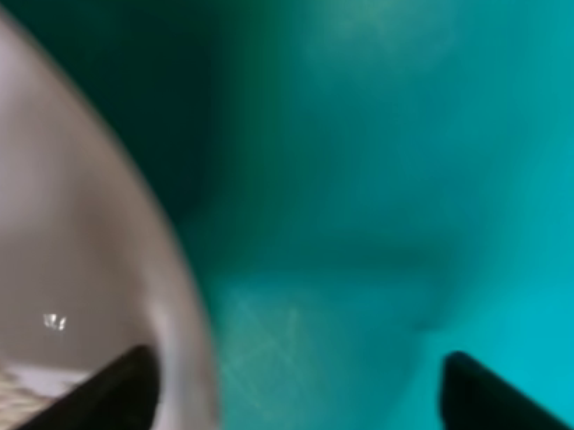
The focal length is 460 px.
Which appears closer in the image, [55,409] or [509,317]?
[55,409]

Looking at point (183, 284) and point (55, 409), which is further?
point (183, 284)

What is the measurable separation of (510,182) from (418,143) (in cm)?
2.3

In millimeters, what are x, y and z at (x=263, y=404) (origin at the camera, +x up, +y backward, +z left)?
(-45, -108, 6)

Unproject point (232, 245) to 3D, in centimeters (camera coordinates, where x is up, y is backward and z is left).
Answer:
(-0.6, -9.2, 1.1)

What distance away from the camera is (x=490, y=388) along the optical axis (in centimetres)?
7.3

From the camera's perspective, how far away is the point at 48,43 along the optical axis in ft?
0.250

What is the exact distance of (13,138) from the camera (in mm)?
79

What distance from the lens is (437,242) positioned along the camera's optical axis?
9.7 cm

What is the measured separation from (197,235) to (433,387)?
70 mm

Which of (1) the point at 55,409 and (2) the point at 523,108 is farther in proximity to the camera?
(2) the point at 523,108

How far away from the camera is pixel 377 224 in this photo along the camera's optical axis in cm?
9.3

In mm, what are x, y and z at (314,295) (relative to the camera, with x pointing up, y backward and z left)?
(-17, -98, -6)

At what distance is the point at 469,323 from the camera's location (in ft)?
0.347

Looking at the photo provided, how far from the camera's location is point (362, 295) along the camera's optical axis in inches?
3.91

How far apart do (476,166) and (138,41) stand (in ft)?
0.224

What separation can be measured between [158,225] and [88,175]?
15 millimetres

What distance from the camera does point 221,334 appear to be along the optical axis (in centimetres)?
9.9

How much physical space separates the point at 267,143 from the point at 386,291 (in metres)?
0.042

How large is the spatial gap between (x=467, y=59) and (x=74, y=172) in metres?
0.075

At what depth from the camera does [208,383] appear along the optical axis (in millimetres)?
102
